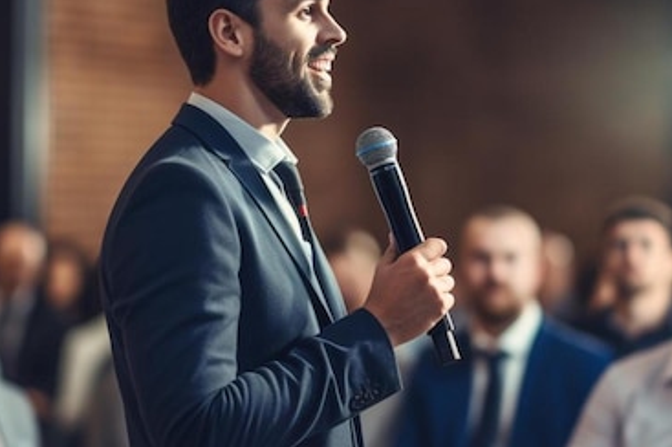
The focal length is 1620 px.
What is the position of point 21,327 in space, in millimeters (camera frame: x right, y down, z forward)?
(-1335, 439, 6848)

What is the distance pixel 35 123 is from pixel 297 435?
5911 mm

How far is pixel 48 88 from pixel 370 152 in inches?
330

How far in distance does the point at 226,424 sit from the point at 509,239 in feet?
8.77

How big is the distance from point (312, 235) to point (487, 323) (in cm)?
222

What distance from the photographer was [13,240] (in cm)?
698

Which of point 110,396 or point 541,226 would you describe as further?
point 541,226

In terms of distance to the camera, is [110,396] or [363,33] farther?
[363,33]

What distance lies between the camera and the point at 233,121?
187 centimetres

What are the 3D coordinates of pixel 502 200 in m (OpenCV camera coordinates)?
(1.43, -0.20, 13.91)

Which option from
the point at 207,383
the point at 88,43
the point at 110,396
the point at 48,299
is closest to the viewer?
the point at 207,383

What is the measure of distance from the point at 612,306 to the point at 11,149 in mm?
2983

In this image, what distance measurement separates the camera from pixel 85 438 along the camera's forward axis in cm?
490

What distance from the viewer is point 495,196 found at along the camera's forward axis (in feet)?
45.7

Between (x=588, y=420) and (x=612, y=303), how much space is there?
96.6 inches

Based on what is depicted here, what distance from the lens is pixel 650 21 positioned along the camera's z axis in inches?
534

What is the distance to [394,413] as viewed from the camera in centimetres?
415

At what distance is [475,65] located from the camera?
13901 mm

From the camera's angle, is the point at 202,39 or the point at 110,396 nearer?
the point at 202,39

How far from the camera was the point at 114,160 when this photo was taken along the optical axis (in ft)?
34.9

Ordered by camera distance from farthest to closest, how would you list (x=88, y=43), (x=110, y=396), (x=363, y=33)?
(x=363, y=33)
(x=88, y=43)
(x=110, y=396)

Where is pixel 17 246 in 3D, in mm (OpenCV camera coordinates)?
(-1361, 98, 6899)

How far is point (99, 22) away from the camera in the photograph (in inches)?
418
